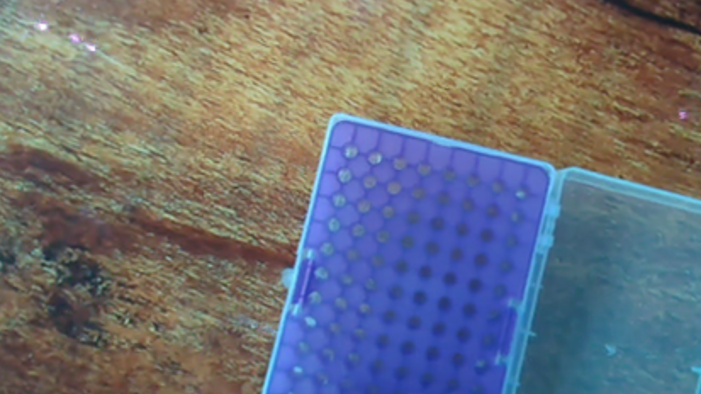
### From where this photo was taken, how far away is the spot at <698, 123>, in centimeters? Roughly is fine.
31

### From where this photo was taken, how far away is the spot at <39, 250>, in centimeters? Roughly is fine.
32

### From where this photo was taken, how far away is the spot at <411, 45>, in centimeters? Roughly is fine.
32

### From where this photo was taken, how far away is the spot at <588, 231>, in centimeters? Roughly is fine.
31

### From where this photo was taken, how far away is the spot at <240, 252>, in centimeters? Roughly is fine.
32

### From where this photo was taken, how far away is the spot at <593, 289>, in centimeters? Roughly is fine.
31

